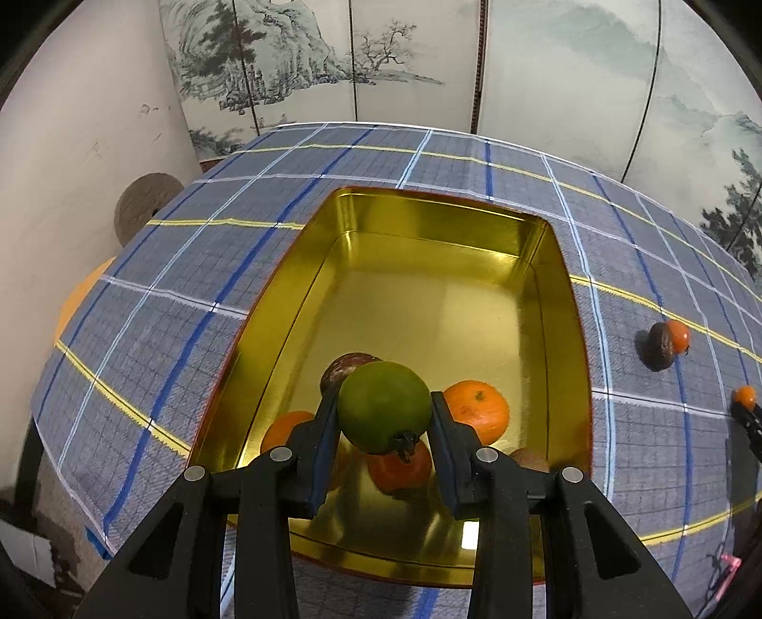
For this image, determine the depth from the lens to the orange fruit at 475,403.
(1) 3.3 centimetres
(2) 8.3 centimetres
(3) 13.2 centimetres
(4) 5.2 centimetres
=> (3) 13.2 centimetres
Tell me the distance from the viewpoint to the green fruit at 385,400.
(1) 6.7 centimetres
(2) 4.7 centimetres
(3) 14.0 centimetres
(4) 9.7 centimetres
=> (4) 9.7 centimetres
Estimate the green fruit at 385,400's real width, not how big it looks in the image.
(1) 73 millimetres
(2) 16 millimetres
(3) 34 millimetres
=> (3) 34 millimetres
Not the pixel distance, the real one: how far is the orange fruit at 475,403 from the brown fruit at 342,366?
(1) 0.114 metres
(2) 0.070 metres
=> (2) 0.070 metres
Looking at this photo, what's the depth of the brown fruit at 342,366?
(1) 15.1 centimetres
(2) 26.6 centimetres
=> (1) 15.1 centimetres
